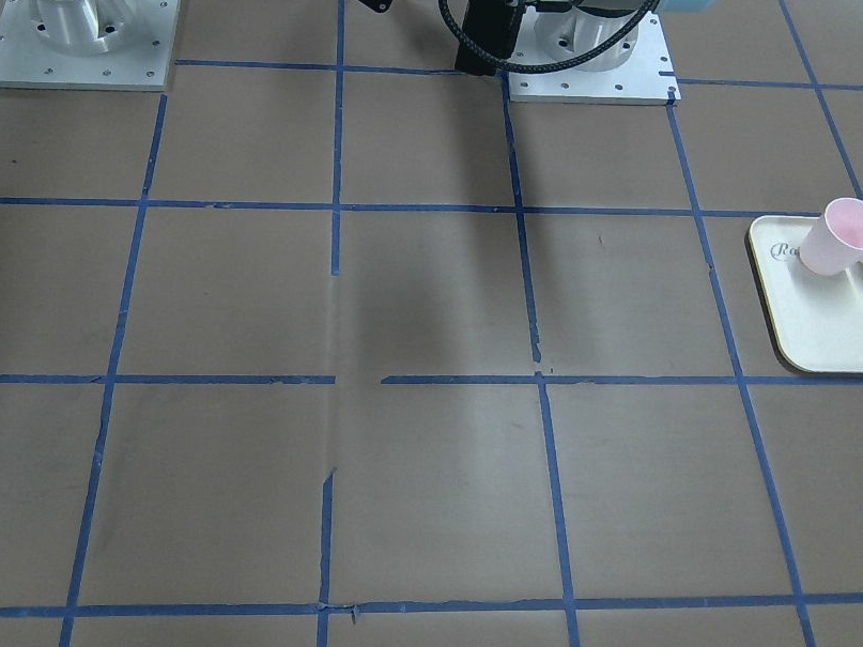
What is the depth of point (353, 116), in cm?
103.9
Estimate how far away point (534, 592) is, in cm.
74.7
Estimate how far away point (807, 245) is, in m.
0.928
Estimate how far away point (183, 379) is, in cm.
84.3
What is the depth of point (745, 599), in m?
0.755
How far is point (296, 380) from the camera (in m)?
0.852
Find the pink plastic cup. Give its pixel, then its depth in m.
(847, 228), 0.936 m
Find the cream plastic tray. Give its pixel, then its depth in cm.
(844, 322), 91.4 cm
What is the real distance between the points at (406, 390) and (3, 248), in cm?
52.6
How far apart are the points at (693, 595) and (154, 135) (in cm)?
85.5
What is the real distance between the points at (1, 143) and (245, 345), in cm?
45.3
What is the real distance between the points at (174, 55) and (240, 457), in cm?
61.0
